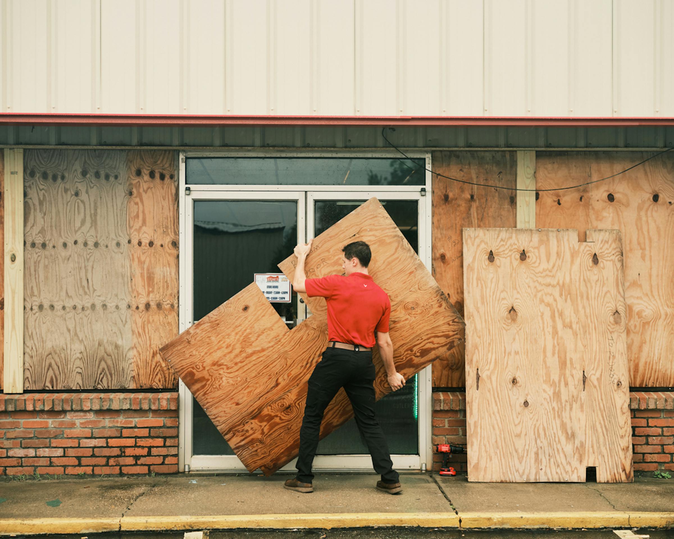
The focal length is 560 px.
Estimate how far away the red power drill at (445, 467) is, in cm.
526.2
